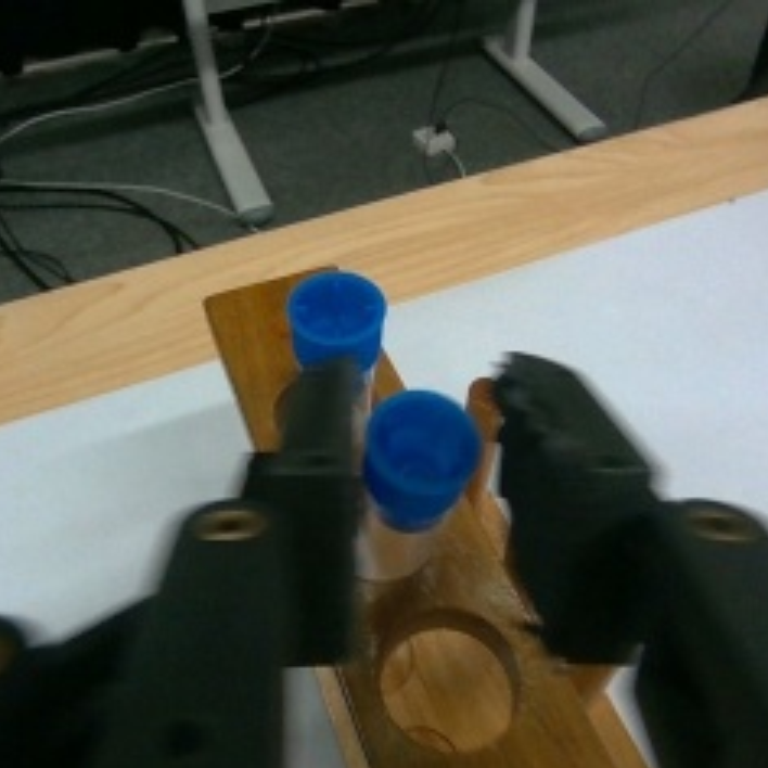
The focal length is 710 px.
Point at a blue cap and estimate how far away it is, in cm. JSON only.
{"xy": [418, 437], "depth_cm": 9.4}
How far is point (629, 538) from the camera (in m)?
0.074
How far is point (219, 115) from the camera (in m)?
1.542
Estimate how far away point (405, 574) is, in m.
0.109
